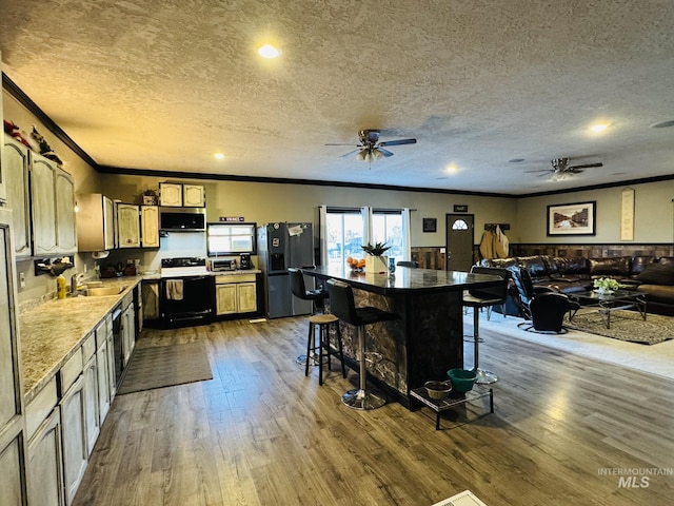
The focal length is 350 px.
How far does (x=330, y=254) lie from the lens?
7574mm

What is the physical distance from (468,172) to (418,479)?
18.6 ft

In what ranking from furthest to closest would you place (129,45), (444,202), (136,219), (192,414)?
(444,202), (136,219), (192,414), (129,45)

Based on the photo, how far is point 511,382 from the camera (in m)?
3.36

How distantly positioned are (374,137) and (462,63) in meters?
1.50

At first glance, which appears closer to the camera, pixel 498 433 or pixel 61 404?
pixel 61 404

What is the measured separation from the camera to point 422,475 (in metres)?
2.09

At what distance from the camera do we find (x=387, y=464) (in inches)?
86.8

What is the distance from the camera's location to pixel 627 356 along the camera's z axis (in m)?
3.96

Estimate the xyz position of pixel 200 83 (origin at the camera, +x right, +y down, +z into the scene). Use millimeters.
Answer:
(-1058, -1312, 2715)

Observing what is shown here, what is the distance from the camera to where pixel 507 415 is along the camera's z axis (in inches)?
108

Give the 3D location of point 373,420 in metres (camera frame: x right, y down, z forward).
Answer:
(0.28, 1.31, 2.74)

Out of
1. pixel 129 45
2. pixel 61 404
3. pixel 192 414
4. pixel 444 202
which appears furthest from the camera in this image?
pixel 444 202

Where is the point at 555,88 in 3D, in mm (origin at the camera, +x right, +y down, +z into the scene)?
(1803, -1360, 2887)

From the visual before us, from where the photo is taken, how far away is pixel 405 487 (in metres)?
2.00

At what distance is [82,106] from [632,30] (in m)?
4.15

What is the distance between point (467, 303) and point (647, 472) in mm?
1639

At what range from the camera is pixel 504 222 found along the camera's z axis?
10016mm

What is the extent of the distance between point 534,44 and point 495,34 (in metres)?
0.32

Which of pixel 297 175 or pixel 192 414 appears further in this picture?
pixel 297 175

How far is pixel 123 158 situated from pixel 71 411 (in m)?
4.21

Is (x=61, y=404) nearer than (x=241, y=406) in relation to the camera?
Yes

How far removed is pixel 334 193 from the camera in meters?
7.47
